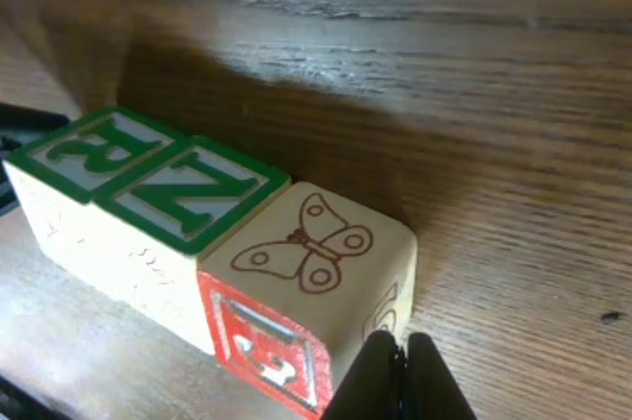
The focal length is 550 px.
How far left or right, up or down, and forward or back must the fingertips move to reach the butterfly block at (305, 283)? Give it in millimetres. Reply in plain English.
16mm left, 10mm up and 8mm forward, relative to the hand.
